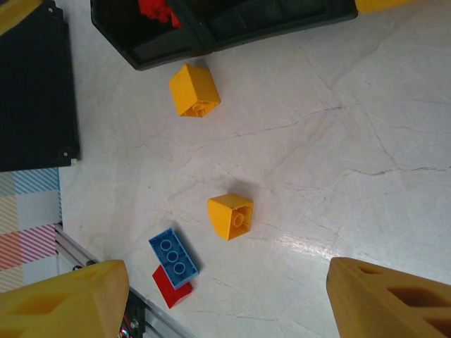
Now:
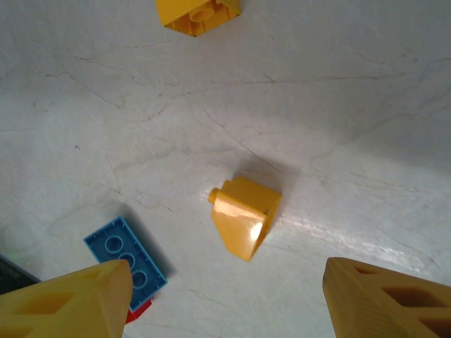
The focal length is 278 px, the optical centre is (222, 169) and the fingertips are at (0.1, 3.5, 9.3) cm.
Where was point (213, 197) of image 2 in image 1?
[208, 203]
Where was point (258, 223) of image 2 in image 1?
[229, 215]
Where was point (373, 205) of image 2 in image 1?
[299, 201]
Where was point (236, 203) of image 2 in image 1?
[218, 205]
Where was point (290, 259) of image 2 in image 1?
[264, 246]
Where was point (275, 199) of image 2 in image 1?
[246, 203]
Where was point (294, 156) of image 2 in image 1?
[255, 176]
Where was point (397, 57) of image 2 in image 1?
[291, 114]
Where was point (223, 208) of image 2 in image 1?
[212, 209]
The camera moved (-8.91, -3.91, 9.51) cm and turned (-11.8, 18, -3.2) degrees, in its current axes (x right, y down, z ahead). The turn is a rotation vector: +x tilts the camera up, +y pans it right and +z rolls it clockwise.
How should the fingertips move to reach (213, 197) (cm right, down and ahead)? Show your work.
Match in image 1: (208, 203)
Lens distortion: small
Corrected for the turn = (208, 203) rotated by (11.8, -18, 3.2) degrees = (115, 142)
Parallax in x = 115 - 213 = -98 px
Pixels from centre = 115 - 222 = -107 px
Depth = (focal length * move right - pixels from centre * move ahead) / parallax = (278 * (-8.91) - (-107) * 9.51) / (-98) = (-2476.98 - (-1017.57)) / (-98) = -1459.41 / (-98) = 14.9 cm
Right of the camera = (x - centre x) * depth / focal length = (213 - 222) * 14.9 / 278 = -0.5 cm
Down from the camera = (y - centre y) * depth / focal length = (197 - 169) * 14.9 / 278 = 1.5 cm
Offset = (right, down, depth) - fingertips = (-0.5, 1.5, 14.9) - (0.1, 3.5, 9.3) = (-0.6, -2.0, 5.6) cm
Between the fingers? no
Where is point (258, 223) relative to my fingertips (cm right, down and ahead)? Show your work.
Match in image 1: (229, 215)
Lens distortion: small
Corrected for the turn = (229, 215) rotated by (11.8, -18, 3.2) degrees = (138, 155)
Parallax in x = 138 - 258 = -120 px
Pixels from centre = 138 - 222 = -84 px
Depth = (focal length * move right - pixels from centre * move ahead) / parallax = (278 * (-8.91) - (-84) * 9.51) / (-120) = (-2476.98 - (-798.84)) / (-120) = -1678.14 / (-120) = 14.0 cm
Right of the camera = (x - centre x) * depth / focal length = (258 - 222) * 14.0 / 278 = 1.8 cm
Down from the camera = (y - centre y) * depth / focal length = (223 - 169) * 14.0 / 278 = 2.7 cm
Offset = (right, down, depth) - fingertips = (1.8, 2.7, 14.0) - (0.1, 3.5, 9.3) = (1.7, -0.8, 4.7) cm
Between the fingers? no
